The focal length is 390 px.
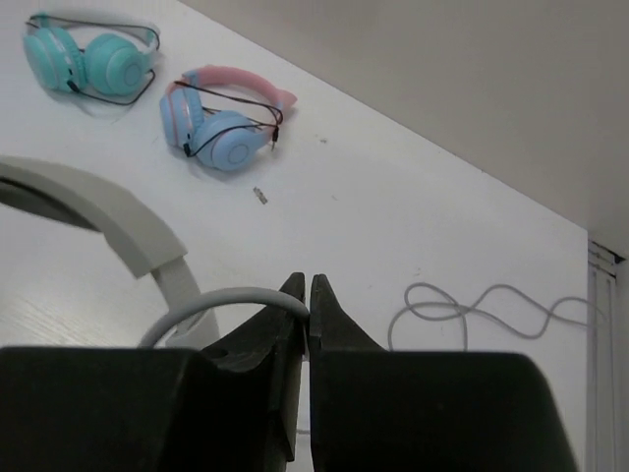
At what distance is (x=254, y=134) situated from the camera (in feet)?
1.772

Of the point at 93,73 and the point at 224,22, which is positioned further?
the point at 224,22

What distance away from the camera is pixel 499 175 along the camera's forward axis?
0.734 meters

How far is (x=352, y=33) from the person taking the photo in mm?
650

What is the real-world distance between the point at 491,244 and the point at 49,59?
710mm

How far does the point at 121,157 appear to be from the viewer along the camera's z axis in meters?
0.533

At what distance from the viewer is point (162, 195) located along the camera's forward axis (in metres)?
0.521

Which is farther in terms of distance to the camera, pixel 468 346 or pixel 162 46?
pixel 162 46

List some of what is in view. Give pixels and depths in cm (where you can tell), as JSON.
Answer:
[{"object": "small scrap", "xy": [260, 195], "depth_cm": 56.8}, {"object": "headband", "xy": [109, 210], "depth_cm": 15.3}, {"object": "thin grey cable", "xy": [217, 300]}]

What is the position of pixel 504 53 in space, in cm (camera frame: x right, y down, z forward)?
(27.2, -26.9, 57.2)

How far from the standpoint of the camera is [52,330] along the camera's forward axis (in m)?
0.403

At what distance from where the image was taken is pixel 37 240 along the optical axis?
1.459 ft

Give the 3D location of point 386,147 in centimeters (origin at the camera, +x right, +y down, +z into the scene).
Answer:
(11.5, -15.4, 69.8)

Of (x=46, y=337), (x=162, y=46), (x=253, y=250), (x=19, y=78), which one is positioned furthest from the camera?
(x=162, y=46)

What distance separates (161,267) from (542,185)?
731 mm

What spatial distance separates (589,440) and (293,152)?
591 mm

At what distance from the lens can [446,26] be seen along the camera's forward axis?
0.578 metres

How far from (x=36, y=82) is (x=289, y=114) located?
0.377 m
